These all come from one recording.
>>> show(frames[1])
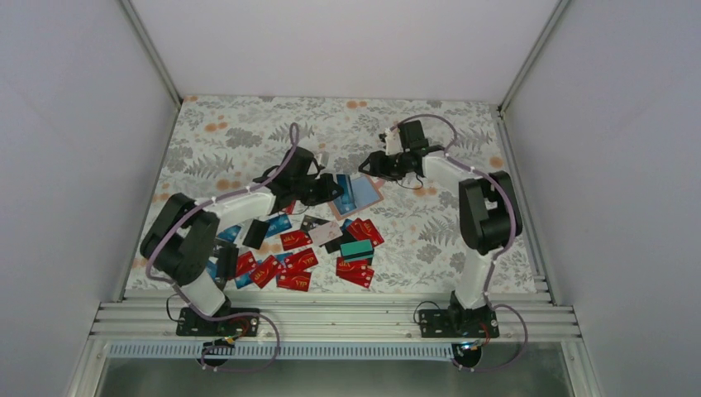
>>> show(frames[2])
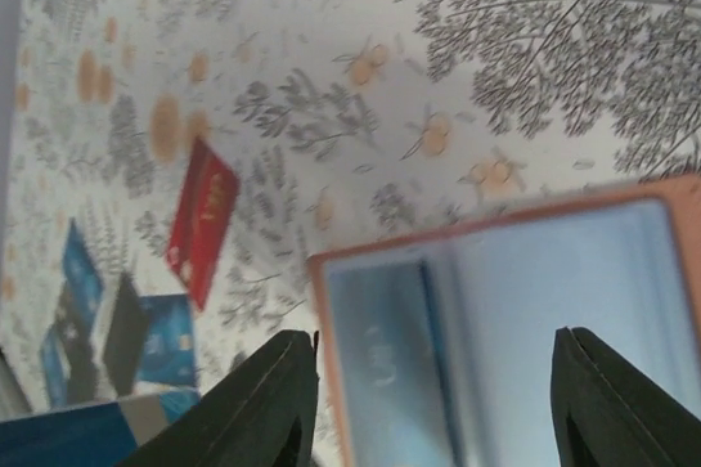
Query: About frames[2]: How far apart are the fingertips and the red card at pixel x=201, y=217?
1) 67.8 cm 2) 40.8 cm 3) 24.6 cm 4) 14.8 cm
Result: 3) 24.6 cm
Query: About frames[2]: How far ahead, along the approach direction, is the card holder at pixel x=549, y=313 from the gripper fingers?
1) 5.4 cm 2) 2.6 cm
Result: 1) 5.4 cm
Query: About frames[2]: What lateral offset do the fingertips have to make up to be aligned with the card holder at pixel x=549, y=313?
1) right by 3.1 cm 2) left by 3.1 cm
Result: 1) right by 3.1 cm
